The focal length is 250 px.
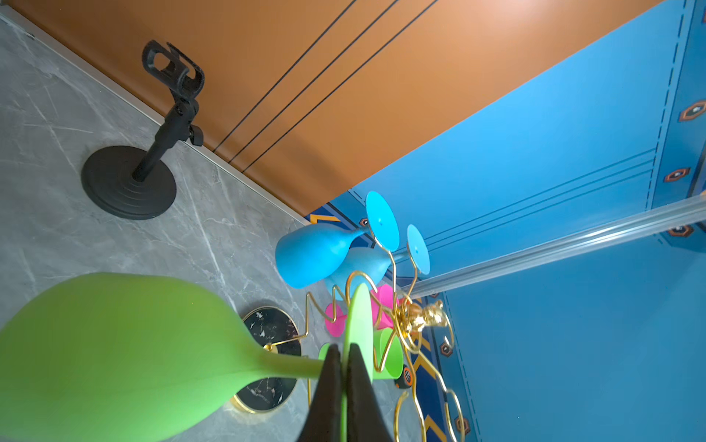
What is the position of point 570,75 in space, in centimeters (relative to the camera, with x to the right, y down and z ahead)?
(39.5, -23.0, 43.0)

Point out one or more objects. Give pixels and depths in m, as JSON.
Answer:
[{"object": "black clamp stand", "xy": [129, 183], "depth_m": 0.362}]

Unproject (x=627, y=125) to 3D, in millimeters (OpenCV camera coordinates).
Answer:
(572, -171, 498)

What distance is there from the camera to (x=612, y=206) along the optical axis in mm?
670

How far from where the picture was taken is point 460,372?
0.818 metres

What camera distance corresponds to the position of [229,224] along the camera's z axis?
493 millimetres

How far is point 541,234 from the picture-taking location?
0.768 meters

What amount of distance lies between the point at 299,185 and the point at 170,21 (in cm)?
35.5

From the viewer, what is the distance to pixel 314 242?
337mm

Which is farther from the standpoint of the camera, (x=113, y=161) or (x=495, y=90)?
(x=495, y=90)

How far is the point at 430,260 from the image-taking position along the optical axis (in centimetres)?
89.4

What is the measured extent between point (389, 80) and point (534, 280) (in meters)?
0.773

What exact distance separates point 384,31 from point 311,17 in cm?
11.1

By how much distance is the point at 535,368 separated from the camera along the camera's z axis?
2.314ft

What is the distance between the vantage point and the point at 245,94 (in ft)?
1.501

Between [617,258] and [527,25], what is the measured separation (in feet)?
2.326

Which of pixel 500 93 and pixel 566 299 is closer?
pixel 500 93

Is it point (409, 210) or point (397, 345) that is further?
point (409, 210)
